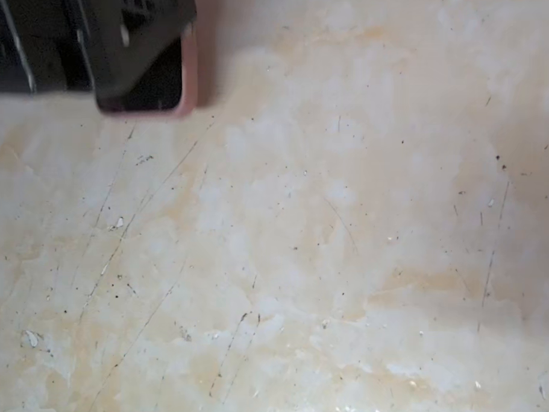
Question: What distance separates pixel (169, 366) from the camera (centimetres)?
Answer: 27.5 cm

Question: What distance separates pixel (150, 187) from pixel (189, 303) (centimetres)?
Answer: 8.2 cm

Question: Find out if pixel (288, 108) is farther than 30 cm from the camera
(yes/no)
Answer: no

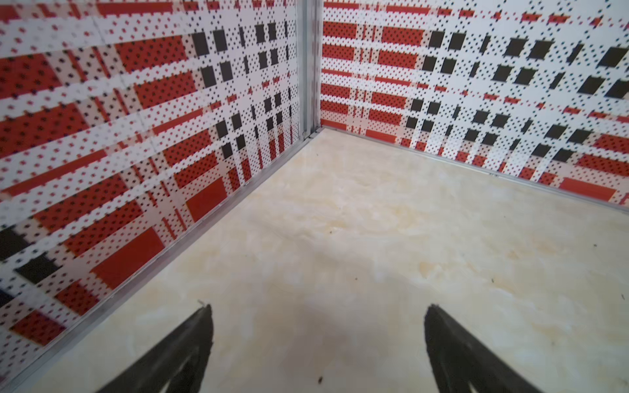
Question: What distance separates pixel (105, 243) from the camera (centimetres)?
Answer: 24.1 cm

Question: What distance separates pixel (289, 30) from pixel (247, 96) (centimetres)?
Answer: 14.5 cm

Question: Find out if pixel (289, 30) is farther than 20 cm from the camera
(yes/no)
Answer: yes

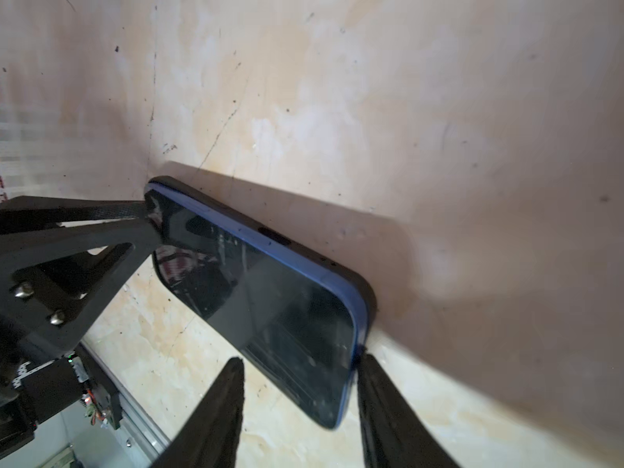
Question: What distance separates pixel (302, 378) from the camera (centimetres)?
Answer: 12.0 cm

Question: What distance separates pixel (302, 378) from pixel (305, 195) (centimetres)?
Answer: 7.7 cm

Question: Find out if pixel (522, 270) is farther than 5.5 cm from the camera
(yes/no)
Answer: yes

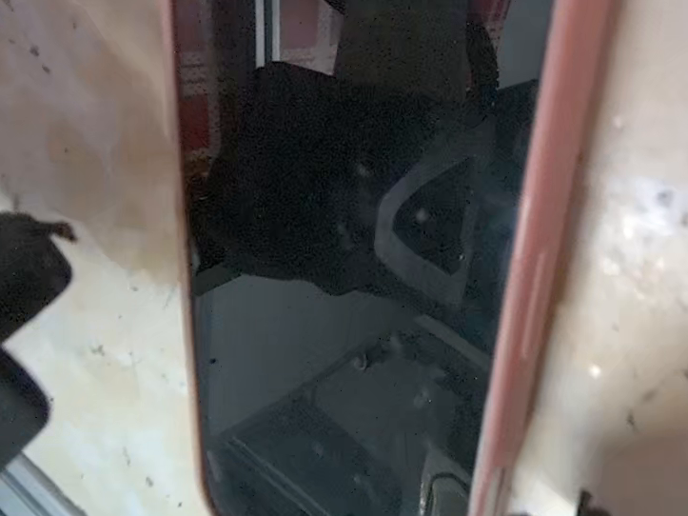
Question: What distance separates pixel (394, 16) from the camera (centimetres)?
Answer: 8.8 cm

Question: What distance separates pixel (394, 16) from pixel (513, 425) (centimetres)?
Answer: 5.9 cm

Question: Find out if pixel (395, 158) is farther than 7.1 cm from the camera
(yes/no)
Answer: yes

